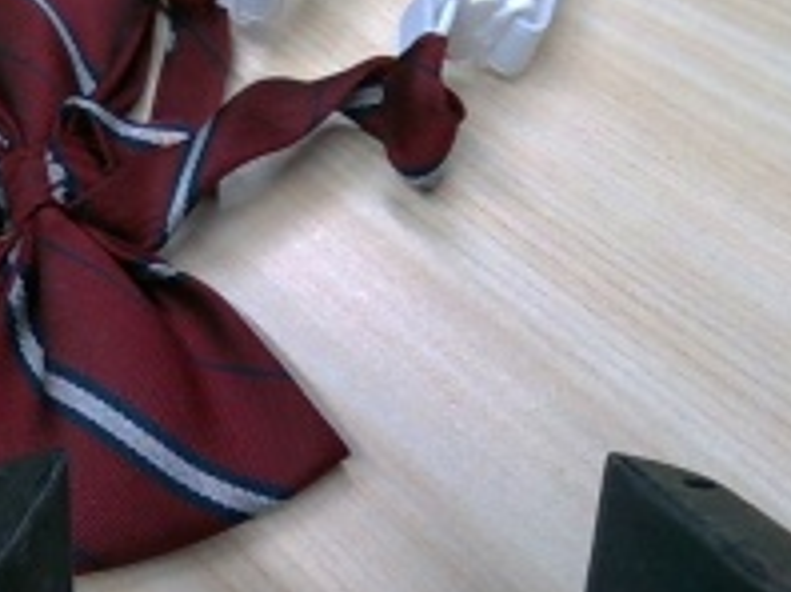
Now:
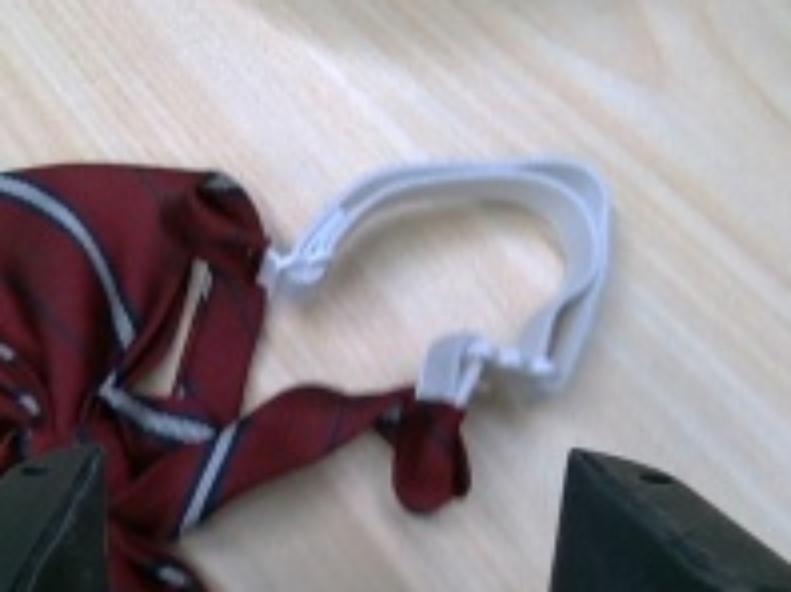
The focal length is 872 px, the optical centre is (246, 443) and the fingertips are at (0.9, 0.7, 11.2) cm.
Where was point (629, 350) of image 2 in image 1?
[607, 19]
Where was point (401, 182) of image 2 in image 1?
out of view
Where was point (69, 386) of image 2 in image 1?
[35, 104]
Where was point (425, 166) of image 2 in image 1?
out of view
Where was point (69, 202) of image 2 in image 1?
out of view
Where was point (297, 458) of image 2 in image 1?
[278, 138]
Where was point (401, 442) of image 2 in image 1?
[385, 109]
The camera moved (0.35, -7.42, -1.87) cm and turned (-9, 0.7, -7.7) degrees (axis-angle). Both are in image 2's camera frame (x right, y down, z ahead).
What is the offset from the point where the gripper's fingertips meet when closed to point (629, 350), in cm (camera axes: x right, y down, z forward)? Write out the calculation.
Match in image 1: (607, 19)
Lens distortion: small
Without the rotation = (607, 19) rotated by (9, -0.7, 7.7) degrees = (694, -104)
Parallax in y = -104 − 350 = -454 px
Pixels from centre = -104 − 443 = -547 px
Depth = (focal length × move down − pixels from centre × move ahead) ÷ parallax = (872 × (-7.42) − (-547) × (-1.87)) ÷ (-454) = (-6470.24 − 1022.89) ÷ (-454) = -7493.13 ÷ (-454) = 16.5 cm
Right of the camera = (x − centre x) × depth ÷ focal length = (629 − 246) × 16.5 ÷ 872 = 7.2 cm
Down from the camera = (y − centre y) × depth ÷ focal length = (350 − 443) × 16.5 ÷ 872 = -1.8 cm
From the fingertips = (right, down, depth) − fingertips = (7.2, -1.8, 16.5) − (0.9, 0.7, 11.2) = (6.3, -2.5, 5.3) cm
Between the fingers? no
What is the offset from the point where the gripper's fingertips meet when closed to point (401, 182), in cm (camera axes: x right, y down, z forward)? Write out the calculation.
Match in image 1: out of view, so can't triangulate
Depth by eye ≈ 16.2 cm
Right of the camera = (x − centre x) × depth ÷ focal length = (401 − 246) × 16.2 ÷ 872 = 2.9 cm
Down from the camera = (y − centre y) × depth ÷ focal length = (182 − 443) × 16.2 ÷ 872 = -4.8 cm
From the fingertips = (right, down, depth) − fingertips = (2.9, -4.8, 16.2) − (0.9, 0.7, 11.2) = (2.0, -5.5, 5.0) cm
Between the fingers? no
